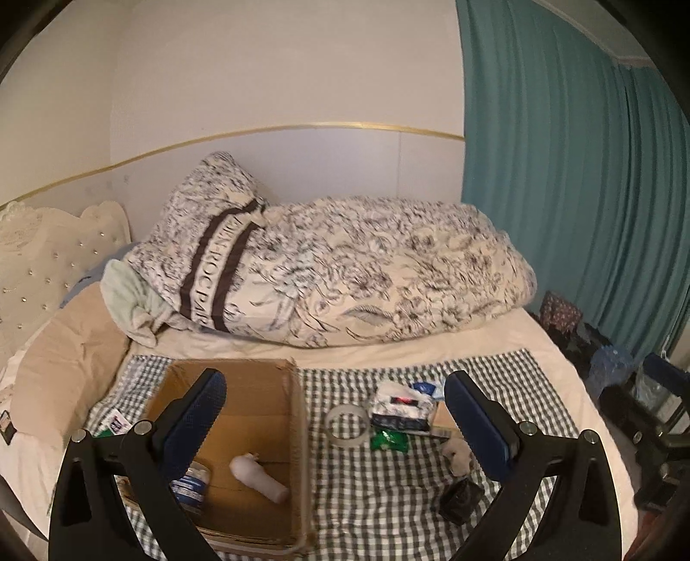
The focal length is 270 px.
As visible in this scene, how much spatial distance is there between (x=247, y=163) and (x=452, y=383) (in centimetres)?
133.0

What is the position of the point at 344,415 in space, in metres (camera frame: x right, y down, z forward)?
(0.019, 0.227, 0.473)

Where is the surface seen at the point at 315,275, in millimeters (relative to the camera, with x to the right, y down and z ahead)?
(-45, -50, 626)

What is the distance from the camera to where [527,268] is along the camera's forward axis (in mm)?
759

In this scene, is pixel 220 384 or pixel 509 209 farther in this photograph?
pixel 509 209

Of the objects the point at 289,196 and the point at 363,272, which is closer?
the point at 363,272

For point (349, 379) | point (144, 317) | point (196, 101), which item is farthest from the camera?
point (196, 101)

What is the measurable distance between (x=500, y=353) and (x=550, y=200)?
127.7 centimetres

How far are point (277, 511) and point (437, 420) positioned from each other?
0.306 meters

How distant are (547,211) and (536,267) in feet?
1.281

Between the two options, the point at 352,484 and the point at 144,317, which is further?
the point at 144,317

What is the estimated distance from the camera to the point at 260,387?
41.8 cm

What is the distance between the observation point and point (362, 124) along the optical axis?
103.7 centimetres

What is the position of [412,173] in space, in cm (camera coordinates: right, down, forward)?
(37.3, -58.4, 113.6)

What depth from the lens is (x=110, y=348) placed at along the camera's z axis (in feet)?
1.673

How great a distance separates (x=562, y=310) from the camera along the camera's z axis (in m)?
1.429

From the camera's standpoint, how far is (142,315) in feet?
1.973

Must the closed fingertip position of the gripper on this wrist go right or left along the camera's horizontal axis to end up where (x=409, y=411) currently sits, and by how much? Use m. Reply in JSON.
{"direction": "right", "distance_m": 0.132}

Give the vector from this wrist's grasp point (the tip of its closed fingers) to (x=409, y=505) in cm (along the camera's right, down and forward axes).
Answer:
(11.4, 28.2, 16.8)

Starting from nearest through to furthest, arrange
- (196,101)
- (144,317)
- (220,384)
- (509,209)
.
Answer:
(220,384)
(144,317)
(196,101)
(509,209)

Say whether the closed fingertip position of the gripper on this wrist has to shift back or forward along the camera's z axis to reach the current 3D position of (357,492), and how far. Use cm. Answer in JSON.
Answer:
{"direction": "forward", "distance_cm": 19.9}

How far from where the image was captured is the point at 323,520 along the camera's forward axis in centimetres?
28.6

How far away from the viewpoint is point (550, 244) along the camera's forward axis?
4.231 ft

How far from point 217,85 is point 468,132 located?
1281 mm

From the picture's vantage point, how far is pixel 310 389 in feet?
1.719

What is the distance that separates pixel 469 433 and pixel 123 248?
1769mm

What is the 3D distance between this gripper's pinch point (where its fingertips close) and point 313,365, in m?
0.482
